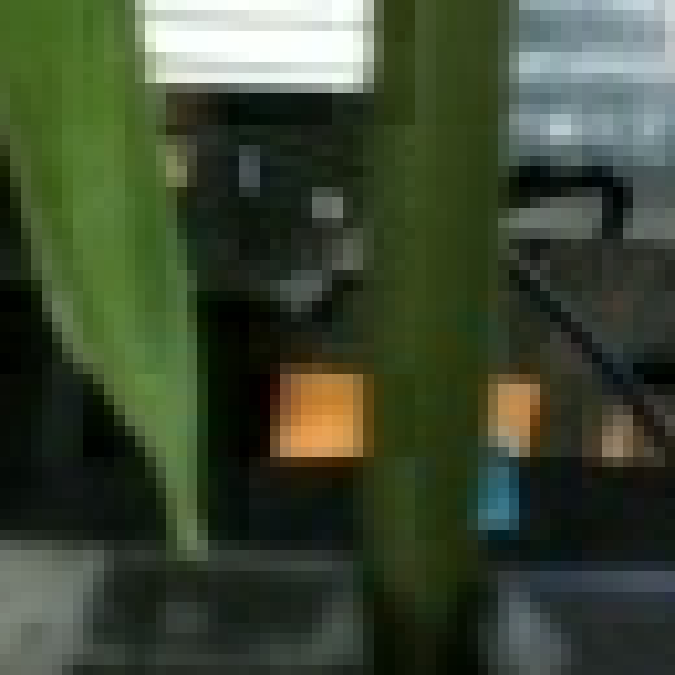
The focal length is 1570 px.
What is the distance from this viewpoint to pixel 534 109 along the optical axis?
1.957ft

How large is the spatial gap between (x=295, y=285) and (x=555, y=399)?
0.554m

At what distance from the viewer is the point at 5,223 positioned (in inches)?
82.15

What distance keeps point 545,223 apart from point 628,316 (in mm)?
450

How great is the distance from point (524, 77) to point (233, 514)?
1.910ft

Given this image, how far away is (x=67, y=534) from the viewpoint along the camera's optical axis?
1.098 metres

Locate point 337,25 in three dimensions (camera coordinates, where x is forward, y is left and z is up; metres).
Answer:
(0.611, 0.000, 0.118)

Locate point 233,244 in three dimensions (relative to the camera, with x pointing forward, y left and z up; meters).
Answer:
(1.811, 0.119, 0.106)

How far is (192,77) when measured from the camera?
2.108 ft

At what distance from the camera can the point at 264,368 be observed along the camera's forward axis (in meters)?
2.257

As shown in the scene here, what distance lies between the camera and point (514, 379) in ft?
7.496

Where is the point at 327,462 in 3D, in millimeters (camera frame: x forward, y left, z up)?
(1132, 8, -90)

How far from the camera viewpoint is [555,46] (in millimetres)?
572

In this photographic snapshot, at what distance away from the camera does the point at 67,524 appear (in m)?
1.101

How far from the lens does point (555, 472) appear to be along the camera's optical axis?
1.131 m
